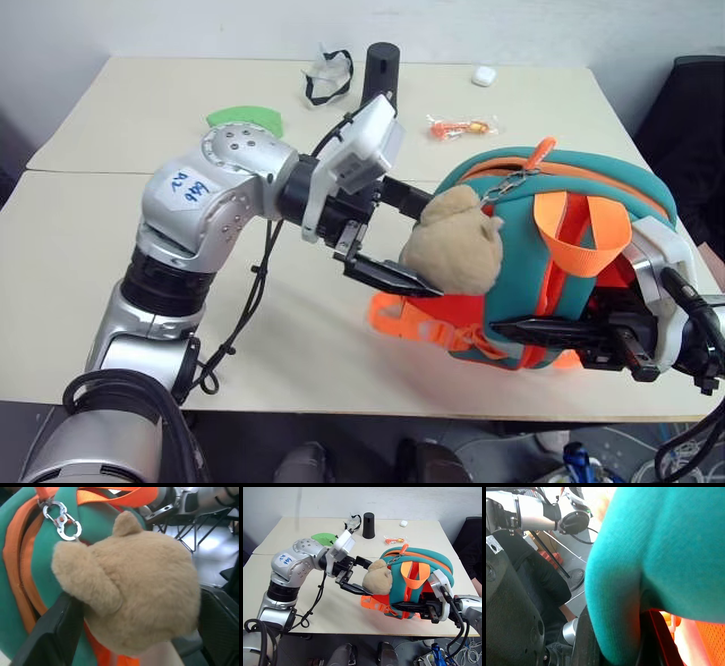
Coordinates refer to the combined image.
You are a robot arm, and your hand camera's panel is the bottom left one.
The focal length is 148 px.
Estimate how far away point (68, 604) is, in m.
0.066
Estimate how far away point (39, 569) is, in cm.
9.4
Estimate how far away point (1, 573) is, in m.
0.100
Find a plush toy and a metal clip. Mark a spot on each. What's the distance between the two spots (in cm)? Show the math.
Plush toy: at (142, 595), depth: about 6.8 cm
Metal clip: at (62, 519), depth: about 10.7 cm
Offset in the image plane: about 7.4 cm
Depth offset = 10.7 - 6.8 = 3.9 cm
Total distance = sqrt(offset in the image plane^2 + depth offset^2) = sqrt(7.4^2 + 3.9^2) = 8.4 cm
